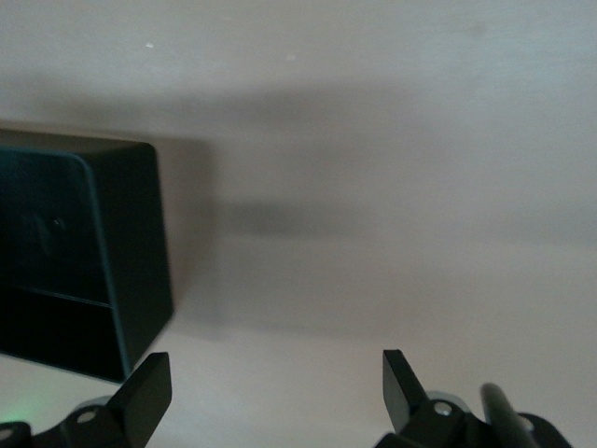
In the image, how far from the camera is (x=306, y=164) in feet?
1.118

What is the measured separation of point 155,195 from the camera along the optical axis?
0.372 meters

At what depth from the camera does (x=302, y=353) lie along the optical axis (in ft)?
1.400

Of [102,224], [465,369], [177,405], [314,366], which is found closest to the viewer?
[102,224]

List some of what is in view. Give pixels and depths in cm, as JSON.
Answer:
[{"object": "black box", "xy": [85, 271], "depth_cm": 42.8}]

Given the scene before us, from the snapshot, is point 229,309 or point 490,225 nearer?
point 490,225

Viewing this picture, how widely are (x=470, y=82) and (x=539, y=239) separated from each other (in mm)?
148

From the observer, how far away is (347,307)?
0.387 m

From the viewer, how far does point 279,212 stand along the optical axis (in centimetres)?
36.6

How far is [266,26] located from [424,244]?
0.240 m

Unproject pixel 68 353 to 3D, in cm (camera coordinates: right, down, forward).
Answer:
(-24.1, 13.2, 37.0)

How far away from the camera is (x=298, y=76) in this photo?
0.313 m

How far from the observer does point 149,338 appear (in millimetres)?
373

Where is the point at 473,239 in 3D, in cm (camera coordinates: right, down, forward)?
(15.7, 1.3, 32.6)

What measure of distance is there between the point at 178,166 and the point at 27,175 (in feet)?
0.586

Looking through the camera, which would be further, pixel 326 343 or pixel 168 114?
pixel 326 343

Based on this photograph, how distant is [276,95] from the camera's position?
32.4cm

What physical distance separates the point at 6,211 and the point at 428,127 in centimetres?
48.0
